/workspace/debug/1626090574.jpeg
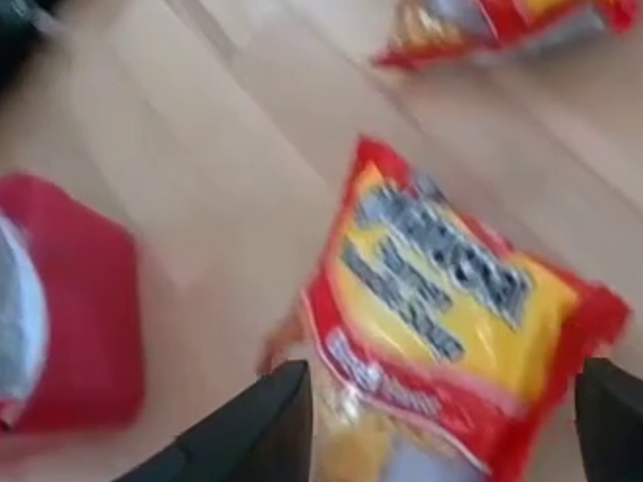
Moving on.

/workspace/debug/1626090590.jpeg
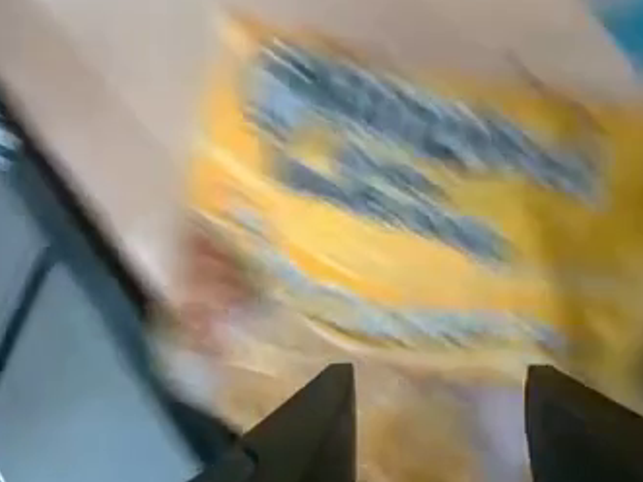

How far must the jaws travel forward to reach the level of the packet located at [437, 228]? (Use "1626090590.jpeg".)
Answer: 4 cm
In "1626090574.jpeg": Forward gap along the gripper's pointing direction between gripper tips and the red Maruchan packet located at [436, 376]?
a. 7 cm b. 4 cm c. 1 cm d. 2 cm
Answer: a.
